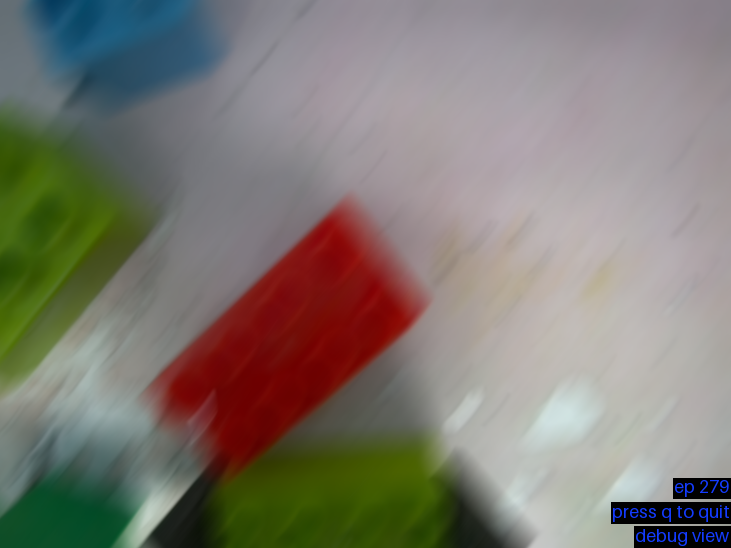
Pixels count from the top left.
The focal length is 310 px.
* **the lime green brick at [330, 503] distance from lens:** 3 inches
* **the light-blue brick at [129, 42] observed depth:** 2 inches
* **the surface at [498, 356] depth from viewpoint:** 4 inches
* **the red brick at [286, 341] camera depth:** 3 inches
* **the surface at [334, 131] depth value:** 3 inches
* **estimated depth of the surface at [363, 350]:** 3 inches
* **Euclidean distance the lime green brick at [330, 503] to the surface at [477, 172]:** 4 inches
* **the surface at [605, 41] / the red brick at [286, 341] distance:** 4 inches
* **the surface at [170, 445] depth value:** 3 inches
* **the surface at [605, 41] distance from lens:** 3 inches
